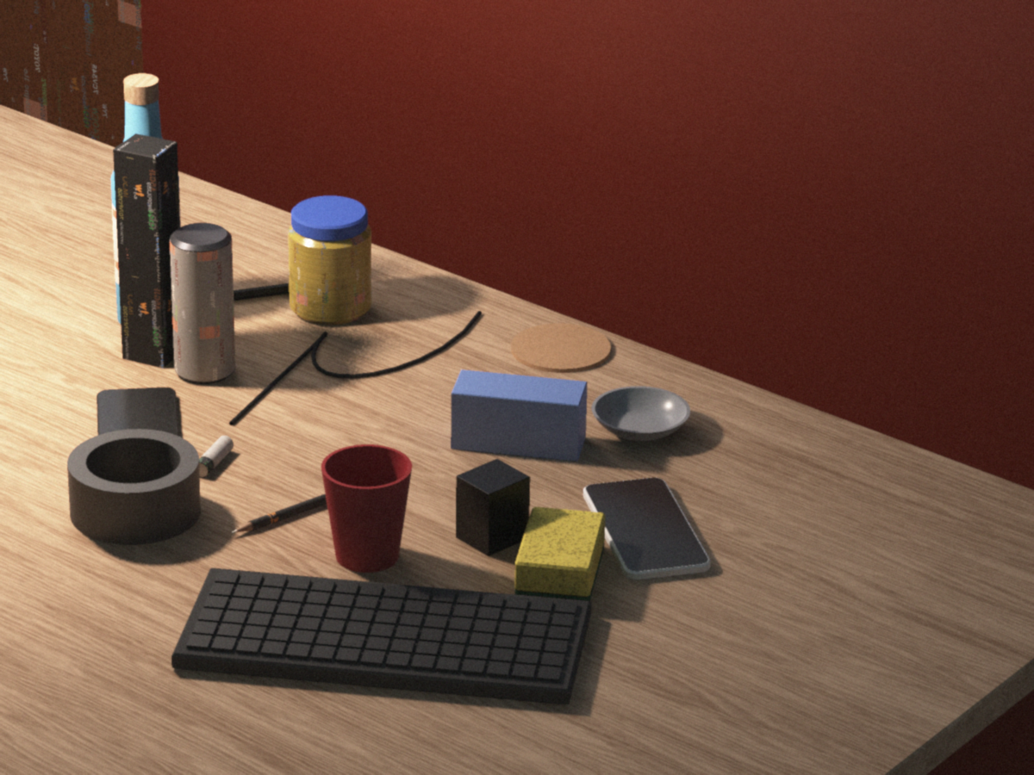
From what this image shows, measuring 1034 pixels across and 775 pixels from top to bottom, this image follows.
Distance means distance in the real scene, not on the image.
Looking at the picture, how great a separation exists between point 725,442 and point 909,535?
0.680 feet

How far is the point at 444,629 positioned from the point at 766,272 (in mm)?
797

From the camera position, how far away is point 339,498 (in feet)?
8.728

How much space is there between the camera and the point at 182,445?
277.5cm

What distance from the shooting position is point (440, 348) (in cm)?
303.1

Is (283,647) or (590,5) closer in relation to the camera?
(283,647)

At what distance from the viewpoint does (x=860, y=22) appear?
121.84 inches

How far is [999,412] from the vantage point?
10.348 ft

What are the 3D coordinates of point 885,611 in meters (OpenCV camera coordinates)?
(0.286, 0.174, 2.654)

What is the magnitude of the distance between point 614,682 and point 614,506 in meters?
0.250

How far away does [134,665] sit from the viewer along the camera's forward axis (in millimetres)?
2571

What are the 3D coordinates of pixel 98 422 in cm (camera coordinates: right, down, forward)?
(-35.4, 3.0, 289.2)

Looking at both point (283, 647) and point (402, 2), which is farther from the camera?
point (402, 2)

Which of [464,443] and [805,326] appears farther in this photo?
[805,326]

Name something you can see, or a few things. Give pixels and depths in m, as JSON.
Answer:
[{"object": "cup", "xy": [366, 505], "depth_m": 2.656}, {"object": "can", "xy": [202, 302], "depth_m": 2.931}]

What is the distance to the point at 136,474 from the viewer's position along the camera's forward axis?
2.801m

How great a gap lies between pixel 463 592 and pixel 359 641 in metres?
0.107

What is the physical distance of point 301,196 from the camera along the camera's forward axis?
11.987 feet
